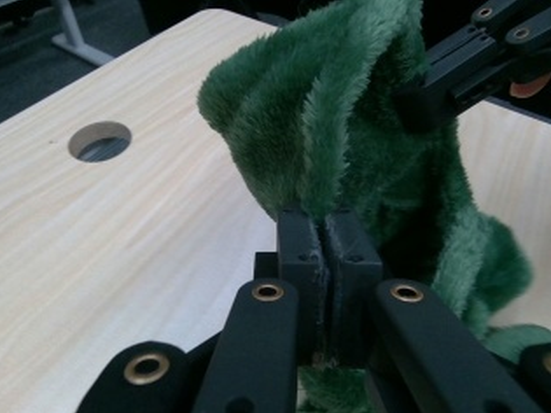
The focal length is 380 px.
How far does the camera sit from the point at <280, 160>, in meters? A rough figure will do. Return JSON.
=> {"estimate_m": 0.12}
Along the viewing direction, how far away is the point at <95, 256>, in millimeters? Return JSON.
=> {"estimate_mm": 245}
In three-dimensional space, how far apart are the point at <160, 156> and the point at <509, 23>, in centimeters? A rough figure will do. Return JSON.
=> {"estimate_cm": 24}
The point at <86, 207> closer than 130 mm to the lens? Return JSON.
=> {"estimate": false}
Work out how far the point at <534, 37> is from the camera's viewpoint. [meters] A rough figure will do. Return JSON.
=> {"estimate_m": 0.13}
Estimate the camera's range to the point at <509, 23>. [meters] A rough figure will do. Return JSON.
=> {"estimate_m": 0.16}
